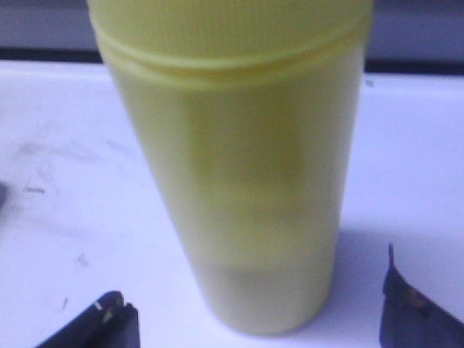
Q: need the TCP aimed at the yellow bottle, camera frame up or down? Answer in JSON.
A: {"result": "up"}
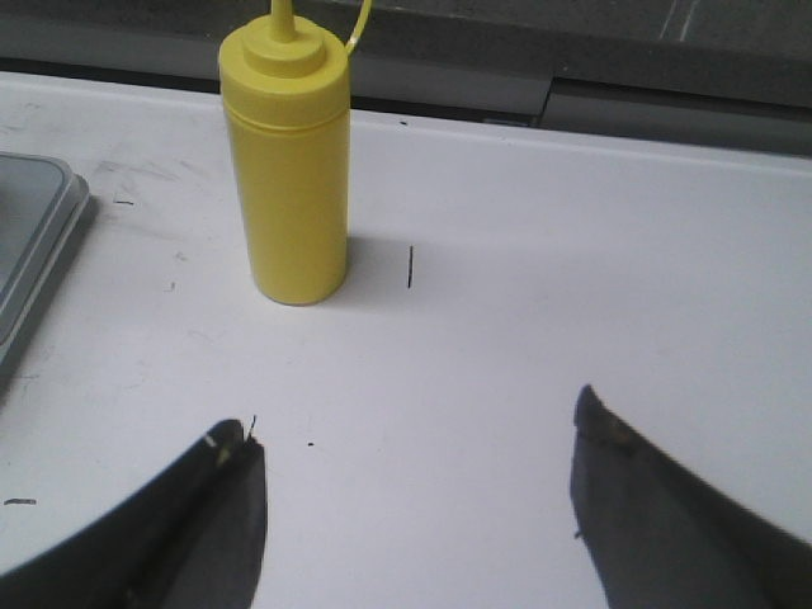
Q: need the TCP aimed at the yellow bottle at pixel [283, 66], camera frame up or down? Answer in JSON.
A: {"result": "up"}
